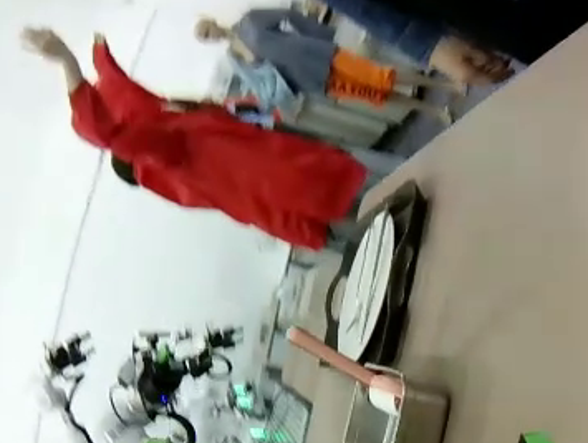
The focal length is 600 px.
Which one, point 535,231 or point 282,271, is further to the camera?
point 282,271

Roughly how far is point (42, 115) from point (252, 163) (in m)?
3.499

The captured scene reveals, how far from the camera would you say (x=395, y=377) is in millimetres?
607

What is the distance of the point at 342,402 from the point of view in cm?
97.7

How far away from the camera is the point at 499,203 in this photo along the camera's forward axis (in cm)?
59.1

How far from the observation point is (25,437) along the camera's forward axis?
4.206 m

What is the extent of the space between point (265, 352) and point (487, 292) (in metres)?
4.054

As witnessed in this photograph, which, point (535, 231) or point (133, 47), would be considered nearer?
point (535, 231)

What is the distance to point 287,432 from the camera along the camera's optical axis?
246.4 centimetres

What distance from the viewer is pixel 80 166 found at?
4491 millimetres

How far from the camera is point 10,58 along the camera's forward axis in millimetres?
4400

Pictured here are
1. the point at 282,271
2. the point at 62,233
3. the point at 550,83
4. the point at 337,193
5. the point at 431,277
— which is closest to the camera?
the point at 550,83

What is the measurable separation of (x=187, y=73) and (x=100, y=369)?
2426 millimetres

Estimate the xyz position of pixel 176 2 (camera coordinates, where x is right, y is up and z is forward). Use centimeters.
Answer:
(-94.7, 173.2, 449.0)

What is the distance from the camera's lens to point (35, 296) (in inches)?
170.61

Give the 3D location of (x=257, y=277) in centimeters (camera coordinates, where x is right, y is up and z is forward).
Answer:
(-29.4, -44.5, 477.3)

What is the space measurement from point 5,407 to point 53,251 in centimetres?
128.0

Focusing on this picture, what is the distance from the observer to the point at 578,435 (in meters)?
0.350

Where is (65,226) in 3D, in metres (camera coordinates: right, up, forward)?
(-1.773, -0.006, 4.435)

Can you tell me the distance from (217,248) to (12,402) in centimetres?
205.8

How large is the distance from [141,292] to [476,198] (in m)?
4.175

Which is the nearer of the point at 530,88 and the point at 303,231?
the point at 530,88

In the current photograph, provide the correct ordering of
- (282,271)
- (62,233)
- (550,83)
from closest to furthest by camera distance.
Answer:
1. (550,83)
2. (62,233)
3. (282,271)
